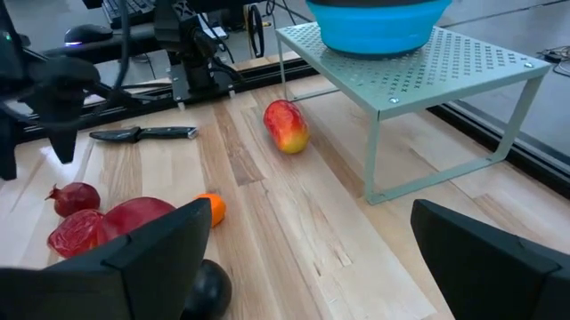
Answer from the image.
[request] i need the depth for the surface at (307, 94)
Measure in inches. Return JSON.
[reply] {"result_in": 23.5}
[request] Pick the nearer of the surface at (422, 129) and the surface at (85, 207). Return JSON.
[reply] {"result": "surface at (85, 207)"}
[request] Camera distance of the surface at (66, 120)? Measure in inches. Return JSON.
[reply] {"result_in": 12.0}
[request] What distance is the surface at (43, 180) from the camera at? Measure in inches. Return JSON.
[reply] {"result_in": 17.6}
